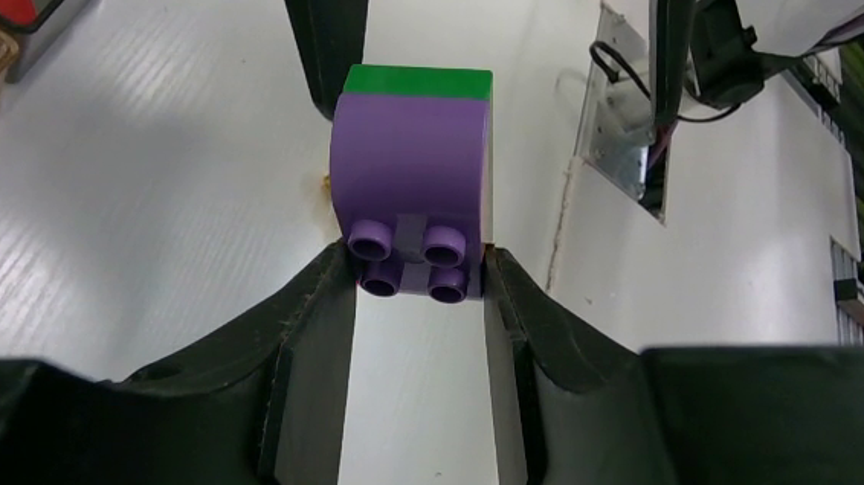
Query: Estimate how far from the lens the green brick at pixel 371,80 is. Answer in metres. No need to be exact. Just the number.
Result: 0.13
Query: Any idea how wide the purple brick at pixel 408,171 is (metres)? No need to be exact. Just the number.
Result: 0.03
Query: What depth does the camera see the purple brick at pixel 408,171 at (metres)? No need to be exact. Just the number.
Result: 0.12
